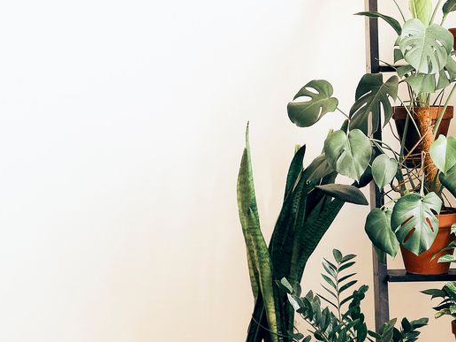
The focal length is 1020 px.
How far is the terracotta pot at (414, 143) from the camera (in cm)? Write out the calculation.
Opposite edges: (391, 116), (453, 116)
Physical span ≈ 20.1 cm
Span in the image = 453 - 391 = 62 px
Distance = focal length · physical span / span in the image = 1020 · 20.1 / 62 = 330.7 cm
